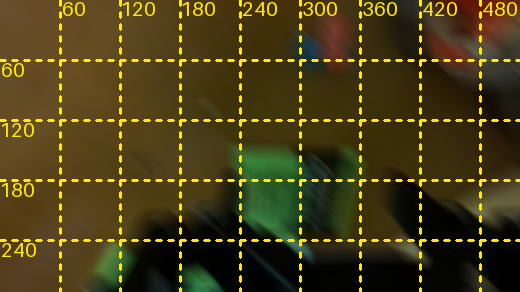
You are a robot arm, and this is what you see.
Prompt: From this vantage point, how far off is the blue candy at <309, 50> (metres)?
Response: 0.153 meters

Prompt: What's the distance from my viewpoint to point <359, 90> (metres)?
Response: 0.170 meters

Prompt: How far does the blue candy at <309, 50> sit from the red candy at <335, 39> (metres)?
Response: 0.014 meters

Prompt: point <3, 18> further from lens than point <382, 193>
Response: nope

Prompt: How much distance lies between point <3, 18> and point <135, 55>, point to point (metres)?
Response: 0.064 meters

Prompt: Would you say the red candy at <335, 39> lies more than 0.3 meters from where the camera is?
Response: nope

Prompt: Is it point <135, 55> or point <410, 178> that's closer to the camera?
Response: point <135, 55>

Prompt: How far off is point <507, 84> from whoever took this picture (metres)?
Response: 0.158 meters

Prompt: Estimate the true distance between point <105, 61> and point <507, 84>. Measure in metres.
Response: 0.213 meters

